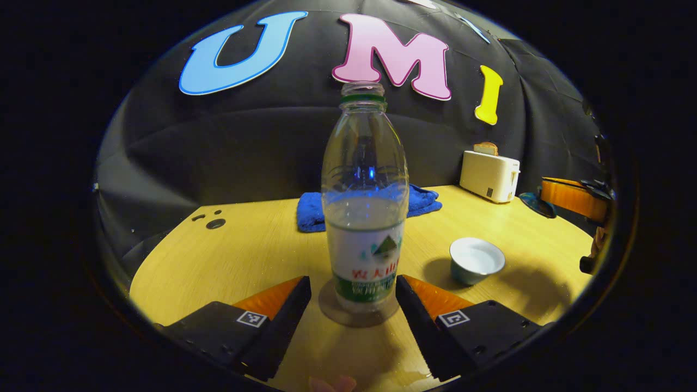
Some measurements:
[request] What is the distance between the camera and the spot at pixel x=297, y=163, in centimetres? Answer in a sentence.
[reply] The spot at pixel x=297, y=163 sits 38.5 centimeters from the camera.
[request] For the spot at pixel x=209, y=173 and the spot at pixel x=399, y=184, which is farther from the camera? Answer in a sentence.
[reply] Comparing the spot at pixel x=399, y=184 and the spot at pixel x=209, y=173, the more distant object is the spot at pixel x=209, y=173.
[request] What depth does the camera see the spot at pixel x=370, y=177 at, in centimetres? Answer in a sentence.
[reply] Looking through the camera, the spot at pixel x=370, y=177 is about 9.5 centimeters away.
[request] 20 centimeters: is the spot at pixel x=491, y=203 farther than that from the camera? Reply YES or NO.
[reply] YES.
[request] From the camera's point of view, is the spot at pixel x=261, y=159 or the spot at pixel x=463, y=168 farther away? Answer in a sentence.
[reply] Of the spot at pixel x=463, y=168 and the spot at pixel x=261, y=159, the more remote from the camera is the spot at pixel x=463, y=168.
